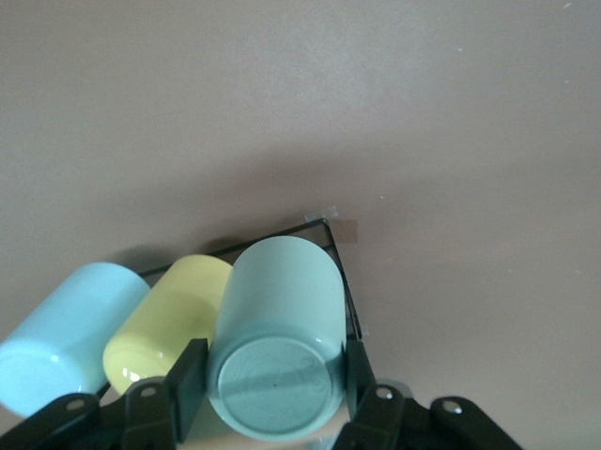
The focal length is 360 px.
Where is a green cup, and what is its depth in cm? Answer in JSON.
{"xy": [280, 347], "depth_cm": 13.3}
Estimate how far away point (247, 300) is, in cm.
15.4
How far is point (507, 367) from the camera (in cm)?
39.3
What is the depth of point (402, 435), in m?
0.103
